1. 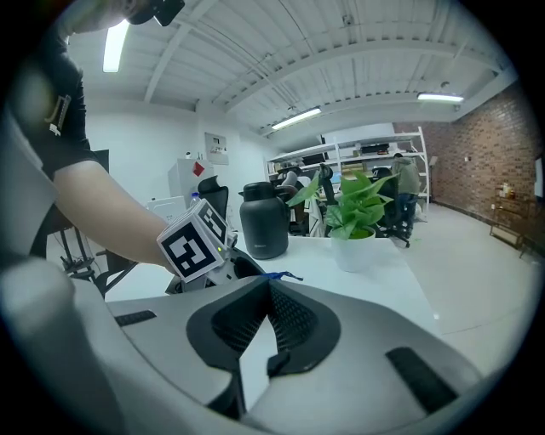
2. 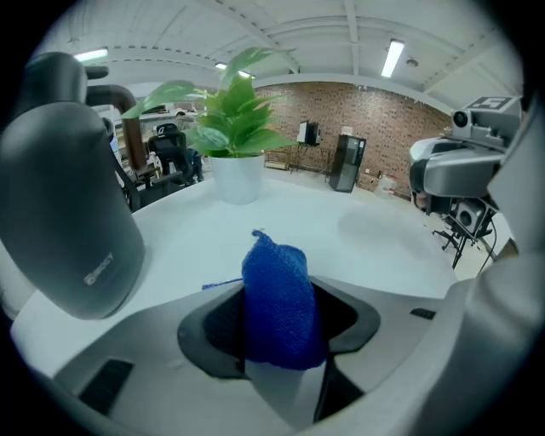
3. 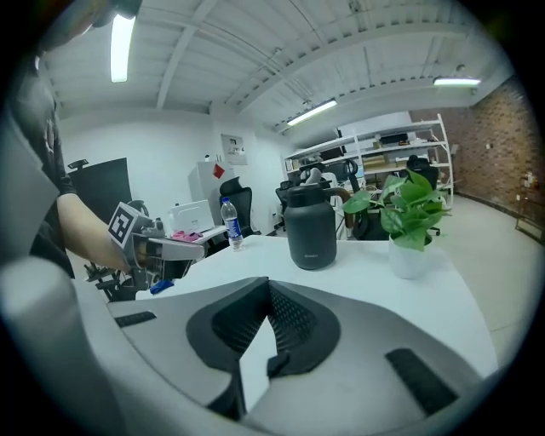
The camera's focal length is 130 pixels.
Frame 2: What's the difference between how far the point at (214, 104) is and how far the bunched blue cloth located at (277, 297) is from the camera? Something like 0.07m.
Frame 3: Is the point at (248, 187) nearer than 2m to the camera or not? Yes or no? Yes
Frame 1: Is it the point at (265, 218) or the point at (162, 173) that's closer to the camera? Looks like the point at (265, 218).
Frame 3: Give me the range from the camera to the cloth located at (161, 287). Roughly 0.32m.
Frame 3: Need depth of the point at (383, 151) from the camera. 2.05m or so.
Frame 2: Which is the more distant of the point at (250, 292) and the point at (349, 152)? The more distant is the point at (349, 152).
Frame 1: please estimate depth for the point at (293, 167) Depth: 1.46m.
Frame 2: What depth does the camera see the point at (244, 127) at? Around 0.16m.
